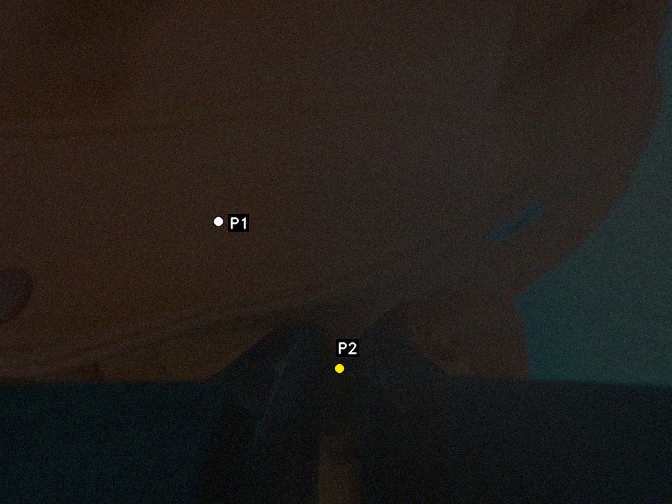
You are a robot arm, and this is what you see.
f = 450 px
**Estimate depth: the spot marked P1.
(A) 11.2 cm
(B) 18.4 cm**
A

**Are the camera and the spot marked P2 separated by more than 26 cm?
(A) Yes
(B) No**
B

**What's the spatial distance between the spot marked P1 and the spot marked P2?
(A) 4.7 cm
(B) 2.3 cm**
A

